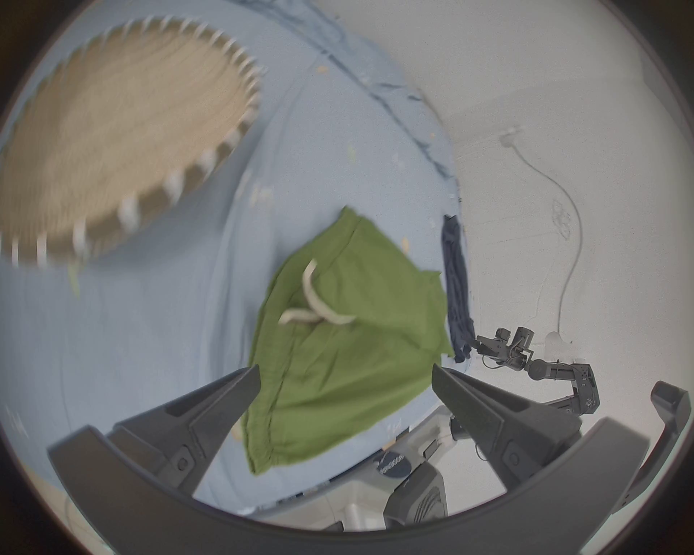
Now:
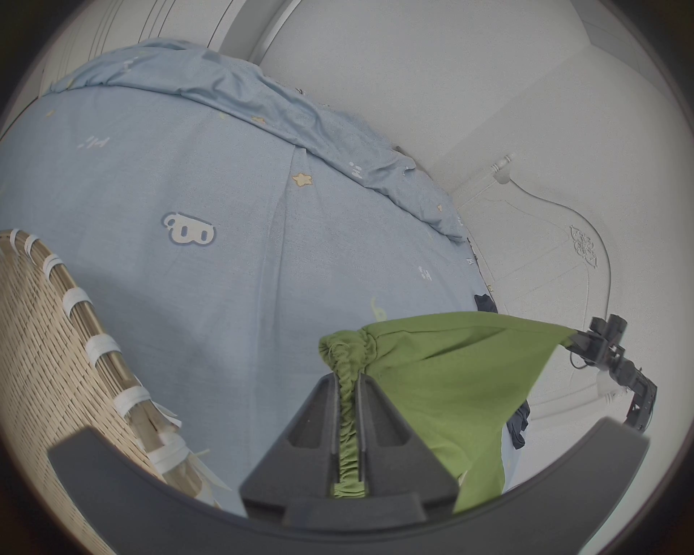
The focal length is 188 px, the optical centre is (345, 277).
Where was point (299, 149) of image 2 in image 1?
[324, 54]
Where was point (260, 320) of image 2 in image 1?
[284, 108]
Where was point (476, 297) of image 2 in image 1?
[445, 216]
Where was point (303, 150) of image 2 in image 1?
[327, 54]
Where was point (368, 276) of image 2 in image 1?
[351, 128]
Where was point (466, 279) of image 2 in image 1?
[441, 200]
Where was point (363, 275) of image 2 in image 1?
[348, 126]
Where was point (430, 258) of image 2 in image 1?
[408, 158]
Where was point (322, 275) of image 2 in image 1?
[322, 111]
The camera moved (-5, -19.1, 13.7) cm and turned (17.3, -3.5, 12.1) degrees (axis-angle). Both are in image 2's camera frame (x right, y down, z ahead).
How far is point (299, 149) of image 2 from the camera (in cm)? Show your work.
Match in image 1: (324, 54)
Lens distortion: too large to triangulate
Estimated depth: about 31.9 cm
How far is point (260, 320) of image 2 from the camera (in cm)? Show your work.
Match in image 1: (284, 108)
Lens distortion: too large to triangulate
Estimated depth: about 14.5 cm
